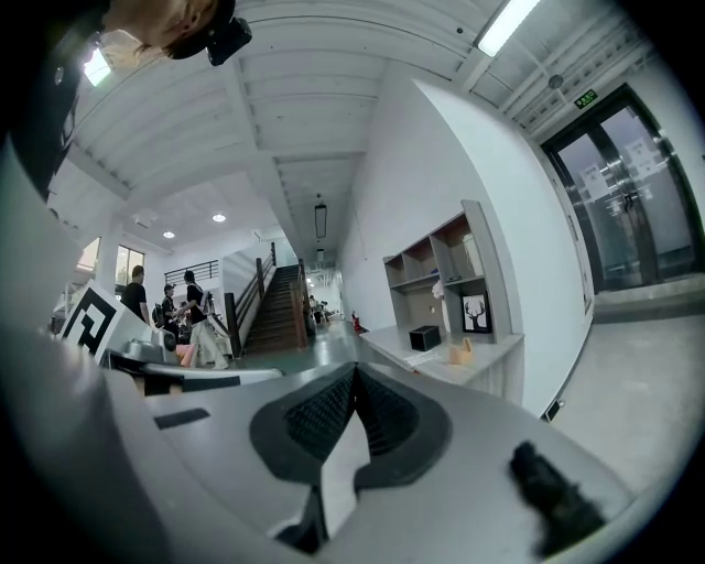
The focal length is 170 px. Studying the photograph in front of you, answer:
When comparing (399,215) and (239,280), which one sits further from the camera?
(239,280)

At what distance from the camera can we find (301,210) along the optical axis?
3001 millimetres

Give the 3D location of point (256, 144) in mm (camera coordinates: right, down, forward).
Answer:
(-1094, -1493, 1335)

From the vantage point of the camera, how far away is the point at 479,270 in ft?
2.04

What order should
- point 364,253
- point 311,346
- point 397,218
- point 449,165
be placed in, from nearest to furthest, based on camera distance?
1. point 449,165
2. point 397,218
3. point 364,253
4. point 311,346

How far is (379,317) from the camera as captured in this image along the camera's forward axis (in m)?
2.30

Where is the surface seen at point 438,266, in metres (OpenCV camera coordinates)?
(0.420, -0.081, 0.795)

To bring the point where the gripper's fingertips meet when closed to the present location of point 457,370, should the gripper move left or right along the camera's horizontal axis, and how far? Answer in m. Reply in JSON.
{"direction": "right", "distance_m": 0.324}

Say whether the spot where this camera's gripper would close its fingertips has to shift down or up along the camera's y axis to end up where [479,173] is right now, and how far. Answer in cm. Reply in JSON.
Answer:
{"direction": "up", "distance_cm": 55.2}

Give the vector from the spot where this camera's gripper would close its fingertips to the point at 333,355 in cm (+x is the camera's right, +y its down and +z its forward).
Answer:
(-33.3, 101.1, 216.8)

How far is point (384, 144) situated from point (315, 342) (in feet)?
10.98

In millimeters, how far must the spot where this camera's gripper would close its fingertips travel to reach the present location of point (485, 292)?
835

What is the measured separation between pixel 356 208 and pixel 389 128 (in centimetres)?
138.5

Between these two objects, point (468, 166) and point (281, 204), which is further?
point (281, 204)

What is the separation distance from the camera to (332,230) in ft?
12.96

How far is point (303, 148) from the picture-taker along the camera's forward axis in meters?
1.54

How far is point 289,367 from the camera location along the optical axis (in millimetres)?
1989

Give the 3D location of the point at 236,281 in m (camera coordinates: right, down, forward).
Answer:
(-2.724, -0.010, 3.278)

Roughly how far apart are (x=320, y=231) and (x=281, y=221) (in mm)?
799

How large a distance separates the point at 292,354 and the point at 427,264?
256.3cm

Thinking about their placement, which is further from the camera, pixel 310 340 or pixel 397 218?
pixel 310 340

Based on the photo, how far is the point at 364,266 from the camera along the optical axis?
2.57 metres

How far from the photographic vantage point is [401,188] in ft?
4.00

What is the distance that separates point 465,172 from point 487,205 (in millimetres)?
210

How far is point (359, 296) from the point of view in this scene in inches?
123.36

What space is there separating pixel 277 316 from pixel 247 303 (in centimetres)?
80.4

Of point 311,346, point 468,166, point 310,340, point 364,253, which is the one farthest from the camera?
point 310,340
